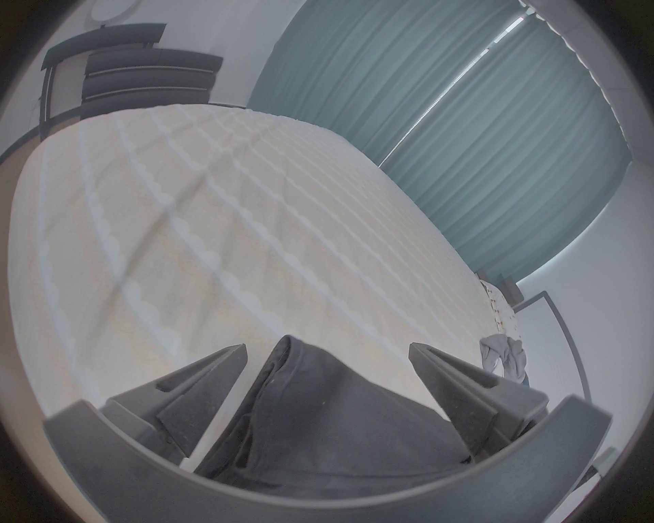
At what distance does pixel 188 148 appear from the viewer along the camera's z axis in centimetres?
22.1

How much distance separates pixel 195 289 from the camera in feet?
0.45

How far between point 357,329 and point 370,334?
0.02 m

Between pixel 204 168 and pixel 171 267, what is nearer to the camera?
pixel 171 267

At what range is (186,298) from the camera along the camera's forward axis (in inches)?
5.02

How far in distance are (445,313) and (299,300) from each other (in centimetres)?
40.9

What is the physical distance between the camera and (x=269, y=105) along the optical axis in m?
1.44

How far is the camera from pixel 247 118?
399 mm

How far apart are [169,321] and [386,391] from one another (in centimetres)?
23.8

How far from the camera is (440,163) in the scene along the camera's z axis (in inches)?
41.26

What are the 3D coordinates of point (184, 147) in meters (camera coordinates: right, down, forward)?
(-0.242, -0.196, 0.217)

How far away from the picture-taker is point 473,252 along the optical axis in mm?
1179

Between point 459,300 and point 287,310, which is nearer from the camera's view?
point 287,310

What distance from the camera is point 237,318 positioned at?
0.15 metres

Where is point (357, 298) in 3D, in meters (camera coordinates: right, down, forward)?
(0.045, 0.052, 0.249)

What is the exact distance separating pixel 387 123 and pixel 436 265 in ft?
3.91

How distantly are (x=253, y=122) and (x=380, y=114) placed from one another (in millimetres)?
1165

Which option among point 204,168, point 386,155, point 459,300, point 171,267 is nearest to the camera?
point 171,267

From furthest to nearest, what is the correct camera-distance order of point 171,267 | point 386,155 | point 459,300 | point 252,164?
point 386,155
point 459,300
point 252,164
point 171,267

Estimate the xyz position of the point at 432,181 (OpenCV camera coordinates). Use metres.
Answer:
(0.798, -0.602, 1.142)

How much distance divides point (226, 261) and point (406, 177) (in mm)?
1438

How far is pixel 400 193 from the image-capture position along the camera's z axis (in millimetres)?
920

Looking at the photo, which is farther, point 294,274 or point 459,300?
point 459,300
